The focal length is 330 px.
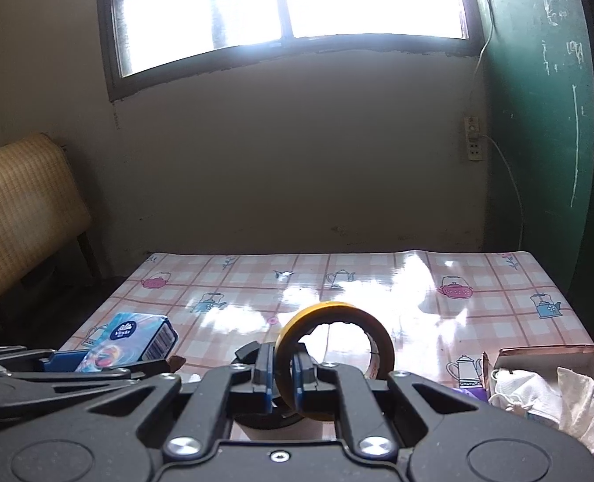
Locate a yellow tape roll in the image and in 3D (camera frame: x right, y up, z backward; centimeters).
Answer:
(336, 351), at (5.2, -14.3, -41.0)

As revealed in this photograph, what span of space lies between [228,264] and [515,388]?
55.4 centimetres

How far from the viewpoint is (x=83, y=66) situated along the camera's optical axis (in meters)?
0.977

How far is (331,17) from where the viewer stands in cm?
94.1

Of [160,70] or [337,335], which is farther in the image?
[160,70]

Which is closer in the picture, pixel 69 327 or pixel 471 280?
pixel 471 280

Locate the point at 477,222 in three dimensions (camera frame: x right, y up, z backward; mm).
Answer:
(702, 86, -1138)

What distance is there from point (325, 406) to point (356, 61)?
43.73 inches

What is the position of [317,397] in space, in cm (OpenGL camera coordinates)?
(0.6, -4.6, -8.9)

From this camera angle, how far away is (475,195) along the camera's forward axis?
43.02 inches

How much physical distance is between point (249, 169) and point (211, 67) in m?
0.404

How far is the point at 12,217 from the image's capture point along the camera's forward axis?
2.429 ft

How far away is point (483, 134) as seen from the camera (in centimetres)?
97.0

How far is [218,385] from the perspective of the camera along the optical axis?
3.13 inches

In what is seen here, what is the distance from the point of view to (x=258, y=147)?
1106 mm

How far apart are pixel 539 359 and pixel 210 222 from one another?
114.6 cm

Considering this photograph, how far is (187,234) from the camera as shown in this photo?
1.260 metres
